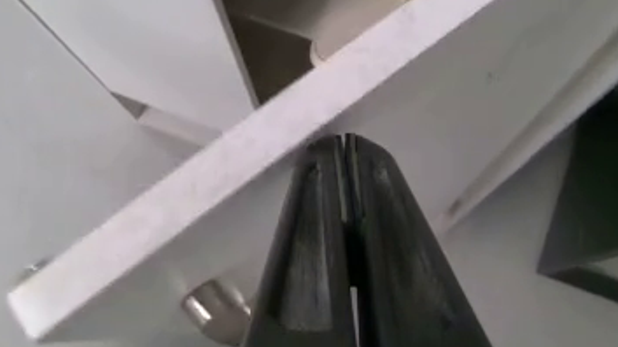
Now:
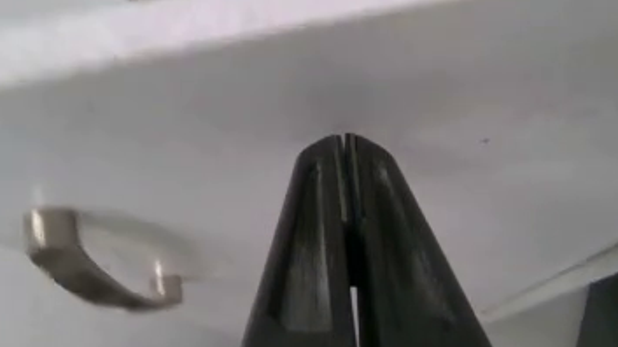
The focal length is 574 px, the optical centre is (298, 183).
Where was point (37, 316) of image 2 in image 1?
[42, 222]
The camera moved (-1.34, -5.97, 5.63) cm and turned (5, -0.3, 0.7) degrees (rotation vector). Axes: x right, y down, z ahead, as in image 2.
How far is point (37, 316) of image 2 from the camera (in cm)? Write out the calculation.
Match in image 1: (42, 222)
Lens distortion: small
With the camera's turn undone = (42, 222) rotated by (-5, 0.3, -0.7) degrees = (44, 276)
Shift in y = 276 - 316 = -40 px
Pixels from centre = 276 - 183 = 93 px
Depth = (focal length * move down - pixels from centre * move ahead) / shift = (574 * (-5.97) - 93 * 5.63) / (-40) = (-3426.78 - 523.59) / (-40) = -3950.37 / (-40) = 98.8 cm
